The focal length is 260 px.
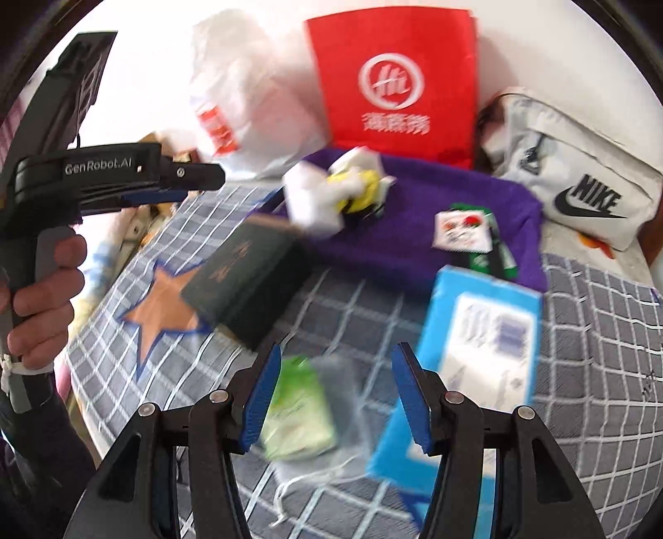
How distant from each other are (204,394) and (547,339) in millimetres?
338

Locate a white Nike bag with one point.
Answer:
[580, 183]

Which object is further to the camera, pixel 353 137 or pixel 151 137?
pixel 151 137

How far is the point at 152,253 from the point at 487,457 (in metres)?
0.50

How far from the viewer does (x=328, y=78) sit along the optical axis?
0.947ft

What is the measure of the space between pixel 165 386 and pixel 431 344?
26.2cm

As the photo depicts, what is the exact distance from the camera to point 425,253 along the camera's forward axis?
0.864ft

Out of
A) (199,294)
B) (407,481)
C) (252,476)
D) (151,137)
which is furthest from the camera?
(151,137)

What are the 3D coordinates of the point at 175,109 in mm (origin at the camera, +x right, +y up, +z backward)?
(-511, 546, -546)

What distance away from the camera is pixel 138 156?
77 millimetres

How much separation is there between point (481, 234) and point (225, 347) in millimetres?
298

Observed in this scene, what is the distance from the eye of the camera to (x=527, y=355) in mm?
129

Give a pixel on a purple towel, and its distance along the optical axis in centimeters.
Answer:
(448, 191), 32.1 centimeters

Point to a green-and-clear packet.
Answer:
(301,415)

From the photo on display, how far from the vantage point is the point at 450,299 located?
0.17 meters

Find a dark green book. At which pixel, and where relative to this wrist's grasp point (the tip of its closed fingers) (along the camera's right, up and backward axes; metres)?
[245, 278], offset (-0.078, 0.040, -0.076)

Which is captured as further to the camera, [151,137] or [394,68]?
[151,137]

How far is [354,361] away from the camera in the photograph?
0.21 meters

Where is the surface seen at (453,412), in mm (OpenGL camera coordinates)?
(36, -41, -66)

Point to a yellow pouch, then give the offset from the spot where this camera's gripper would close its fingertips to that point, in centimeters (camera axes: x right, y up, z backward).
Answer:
(352,193), offset (1.7, 13.5, -14.2)

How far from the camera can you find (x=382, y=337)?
0.22m

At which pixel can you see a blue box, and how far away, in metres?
(468,357), 0.139 metres

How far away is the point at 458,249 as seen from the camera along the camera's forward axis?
0.25m
